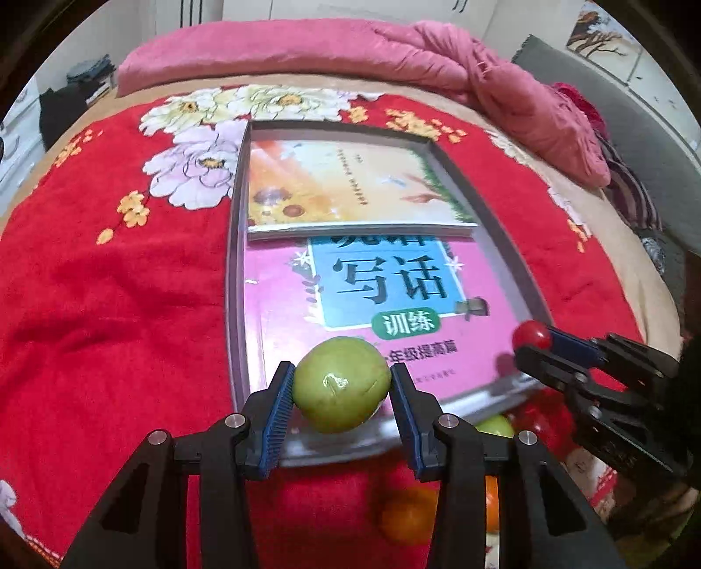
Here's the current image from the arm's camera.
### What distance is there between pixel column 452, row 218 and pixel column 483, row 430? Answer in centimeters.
roughly 18.6 cm

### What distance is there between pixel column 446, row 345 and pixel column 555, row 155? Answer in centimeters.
roughly 71.9 cm

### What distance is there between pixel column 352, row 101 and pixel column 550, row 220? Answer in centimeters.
roughly 34.9 cm

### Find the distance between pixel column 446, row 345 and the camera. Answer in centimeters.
roughly 17.6 cm

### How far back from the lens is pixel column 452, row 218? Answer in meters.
roughly 0.231 m

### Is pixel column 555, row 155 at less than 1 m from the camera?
yes

